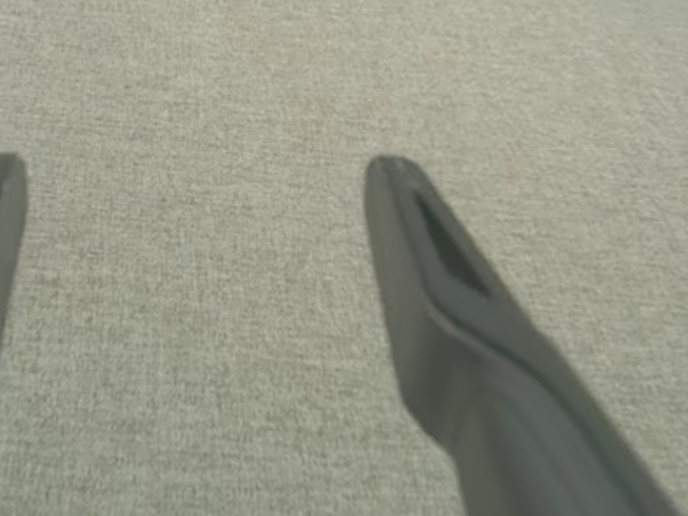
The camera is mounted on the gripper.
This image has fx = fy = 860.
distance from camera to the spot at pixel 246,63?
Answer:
0.286 m.
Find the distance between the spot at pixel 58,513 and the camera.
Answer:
I'd say 0.170 m.
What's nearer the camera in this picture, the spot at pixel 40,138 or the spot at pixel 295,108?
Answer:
Pretty sure it's the spot at pixel 40,138.
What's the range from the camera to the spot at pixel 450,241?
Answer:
Approximately 0.097 m.
